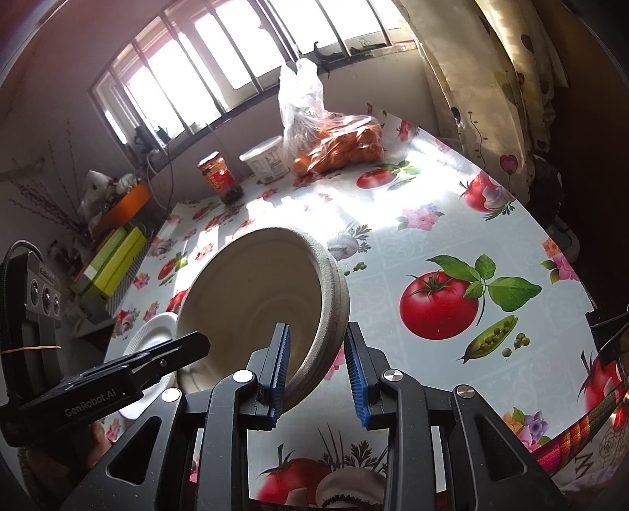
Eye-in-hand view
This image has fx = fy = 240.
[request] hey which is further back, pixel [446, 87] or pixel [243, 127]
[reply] pixel [243, 127]
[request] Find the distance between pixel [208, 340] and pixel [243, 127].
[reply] Straight line: 712 mm.
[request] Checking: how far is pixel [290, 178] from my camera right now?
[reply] 535 mm, roughly.
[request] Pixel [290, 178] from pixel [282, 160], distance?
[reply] My estimate is 60 mm.
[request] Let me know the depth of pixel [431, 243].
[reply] Maybe 229 mm.
